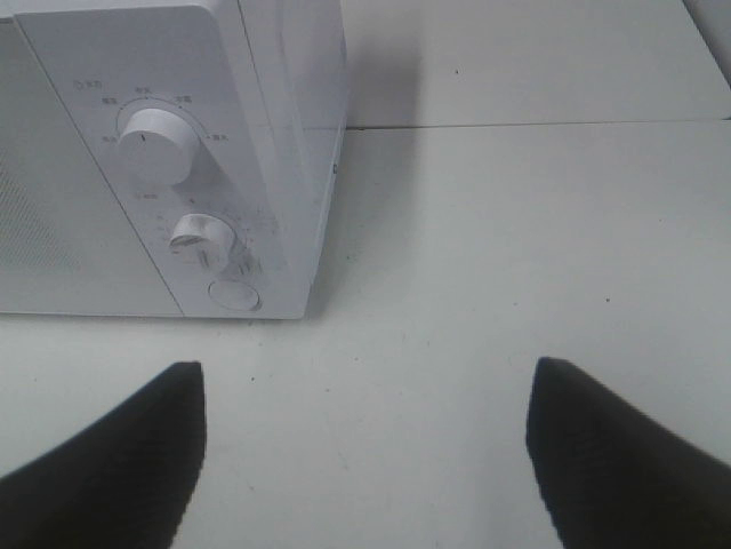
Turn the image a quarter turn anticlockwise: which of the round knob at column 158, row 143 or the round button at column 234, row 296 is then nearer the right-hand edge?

the round button

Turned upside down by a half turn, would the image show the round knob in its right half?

yes

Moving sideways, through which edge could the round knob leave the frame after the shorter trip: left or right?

left

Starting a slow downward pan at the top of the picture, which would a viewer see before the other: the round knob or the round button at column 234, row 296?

the round knob

